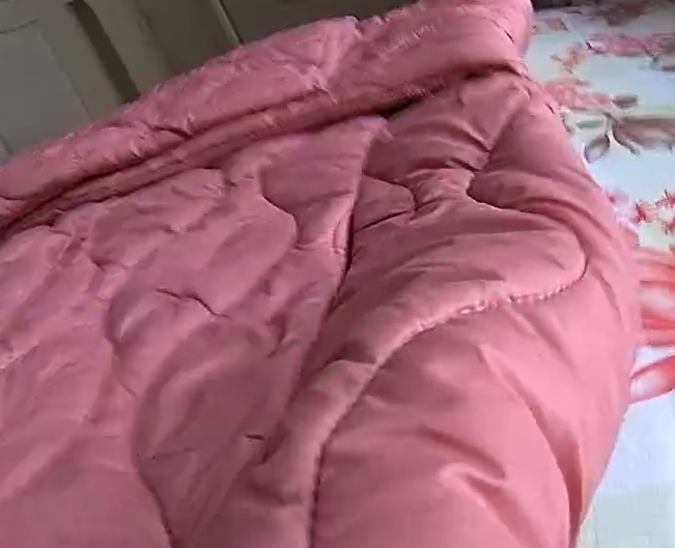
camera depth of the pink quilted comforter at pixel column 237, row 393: 0.162 meters
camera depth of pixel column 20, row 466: 0.166 meters
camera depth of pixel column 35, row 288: 0.289 meters
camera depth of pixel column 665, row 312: 0.176 meters
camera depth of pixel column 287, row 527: 0.085 meters
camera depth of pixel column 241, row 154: 0.335 meters
